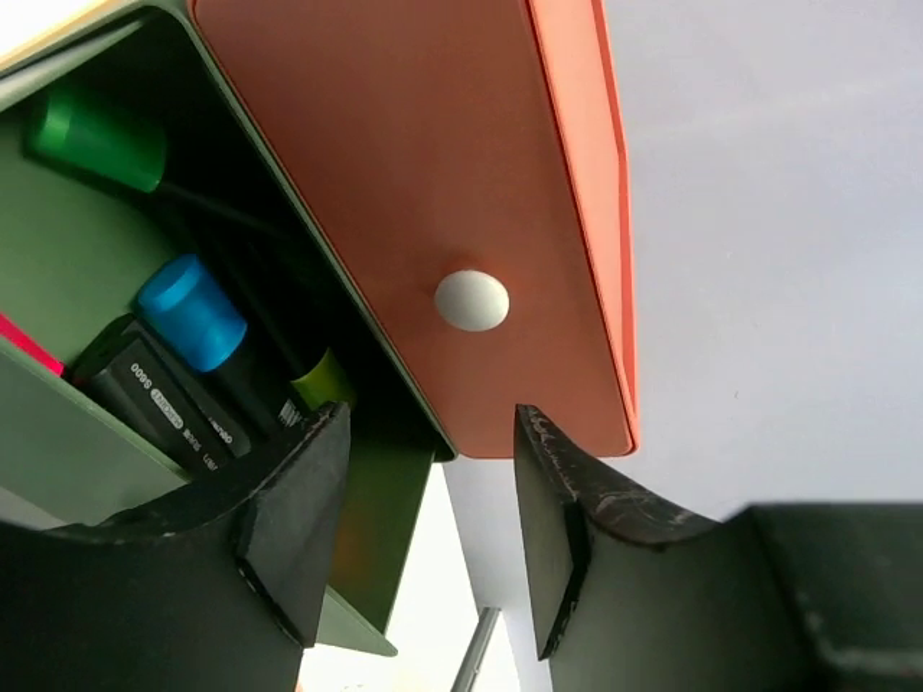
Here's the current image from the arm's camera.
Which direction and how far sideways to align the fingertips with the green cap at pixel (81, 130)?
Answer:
Left: 9.8 centimetres.
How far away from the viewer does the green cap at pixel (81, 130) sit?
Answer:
About 15.6 centimetres.
